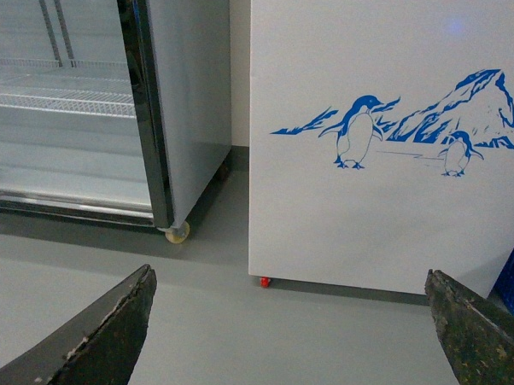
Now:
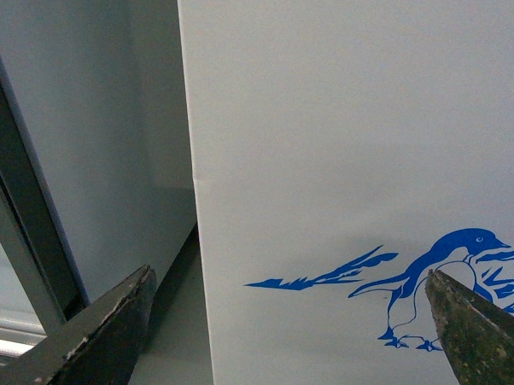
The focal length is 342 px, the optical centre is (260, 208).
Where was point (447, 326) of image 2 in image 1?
on the gripper
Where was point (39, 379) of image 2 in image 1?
on the gripper
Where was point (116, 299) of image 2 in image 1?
on the gripper
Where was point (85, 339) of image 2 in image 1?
on the gripper
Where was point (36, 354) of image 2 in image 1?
on the gripper
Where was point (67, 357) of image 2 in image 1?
on the gripper
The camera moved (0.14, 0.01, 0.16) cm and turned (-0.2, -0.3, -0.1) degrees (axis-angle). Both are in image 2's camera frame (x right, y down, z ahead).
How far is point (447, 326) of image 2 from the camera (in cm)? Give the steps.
In image 1: it moves with the camera, so can't triangulate
Estimated depth ≈ 8.9 cm
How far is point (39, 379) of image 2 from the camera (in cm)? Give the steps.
In image 1: it moves with the camera, so can't triangulate
Estimated depth ≈ 5.9 cm
